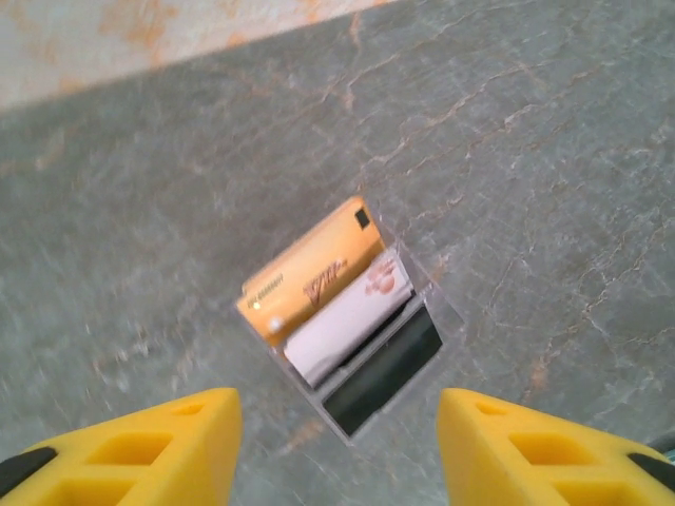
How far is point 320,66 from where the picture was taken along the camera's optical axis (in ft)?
1.170

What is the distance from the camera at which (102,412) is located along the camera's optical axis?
0.868ft

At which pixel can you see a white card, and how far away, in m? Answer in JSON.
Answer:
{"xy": [348, 322], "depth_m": 0.245}

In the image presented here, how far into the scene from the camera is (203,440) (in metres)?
0.070

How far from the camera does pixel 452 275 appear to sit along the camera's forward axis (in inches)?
12.16

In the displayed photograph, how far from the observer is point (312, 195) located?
12.60 inches

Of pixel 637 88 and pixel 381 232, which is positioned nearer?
pixel 381 232

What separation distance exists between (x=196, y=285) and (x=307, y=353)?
0.347 ft

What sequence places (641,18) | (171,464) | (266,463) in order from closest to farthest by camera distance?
(171,464) < (266,463) < (641,18)

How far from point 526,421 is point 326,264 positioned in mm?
178

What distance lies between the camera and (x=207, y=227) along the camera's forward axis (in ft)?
1.005

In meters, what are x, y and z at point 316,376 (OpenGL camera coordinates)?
(-0.009, -0.071, -0.239)

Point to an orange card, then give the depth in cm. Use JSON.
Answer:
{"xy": [311, 276], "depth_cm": 24.2}

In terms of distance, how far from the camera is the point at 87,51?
1.037 ft

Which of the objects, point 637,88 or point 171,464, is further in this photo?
point 637,88

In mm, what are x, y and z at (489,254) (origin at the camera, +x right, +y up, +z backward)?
(120, 0, -316)

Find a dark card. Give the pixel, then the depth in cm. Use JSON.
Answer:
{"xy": [385, 369], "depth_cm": 24.2}

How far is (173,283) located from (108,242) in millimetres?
58

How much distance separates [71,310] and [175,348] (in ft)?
0.253

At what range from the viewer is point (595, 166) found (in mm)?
346
